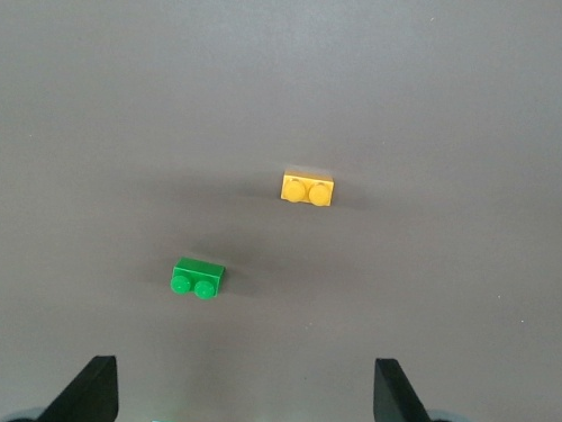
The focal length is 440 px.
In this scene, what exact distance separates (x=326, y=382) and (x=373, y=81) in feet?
1.465

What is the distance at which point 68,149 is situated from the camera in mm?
578

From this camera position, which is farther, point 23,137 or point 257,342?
point 257,342

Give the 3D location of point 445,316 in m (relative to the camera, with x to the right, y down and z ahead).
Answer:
(0.239, 0.153, 0.635)

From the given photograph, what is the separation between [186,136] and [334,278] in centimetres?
28.3

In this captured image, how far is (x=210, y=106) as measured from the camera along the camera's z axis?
55.7 cm

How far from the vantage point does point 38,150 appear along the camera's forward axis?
579 millimetres

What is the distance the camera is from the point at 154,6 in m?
0.523

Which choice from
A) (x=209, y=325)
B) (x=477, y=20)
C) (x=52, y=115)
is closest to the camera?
(x=477, y=20)

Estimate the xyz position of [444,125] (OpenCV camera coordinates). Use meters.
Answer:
(0.209, -0.109, 0.556)

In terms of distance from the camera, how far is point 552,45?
524mm

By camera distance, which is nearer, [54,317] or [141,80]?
[141,80]

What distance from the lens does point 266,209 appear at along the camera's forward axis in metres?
0.596

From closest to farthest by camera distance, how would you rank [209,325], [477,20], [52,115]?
[477,20] → [52,115] → [209,325]

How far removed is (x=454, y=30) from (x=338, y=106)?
163 millimetres

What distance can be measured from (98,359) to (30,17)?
0.538 metres

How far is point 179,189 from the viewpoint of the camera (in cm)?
59.0

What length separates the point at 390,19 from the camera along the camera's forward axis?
1.708ft

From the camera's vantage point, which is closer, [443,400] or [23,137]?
[23,137]

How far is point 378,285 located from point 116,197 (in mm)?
386

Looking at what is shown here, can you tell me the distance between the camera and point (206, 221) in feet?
1.977

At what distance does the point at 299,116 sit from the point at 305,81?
44 mm

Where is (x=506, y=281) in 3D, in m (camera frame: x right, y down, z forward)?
(0.318, 0.100, 0.617)
